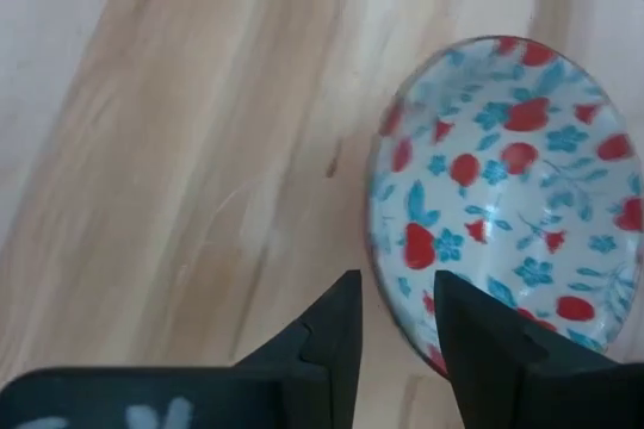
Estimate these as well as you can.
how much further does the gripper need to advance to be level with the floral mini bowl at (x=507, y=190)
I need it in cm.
7.3 centimetres
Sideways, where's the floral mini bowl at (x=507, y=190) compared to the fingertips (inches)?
Right: 2.2 inches
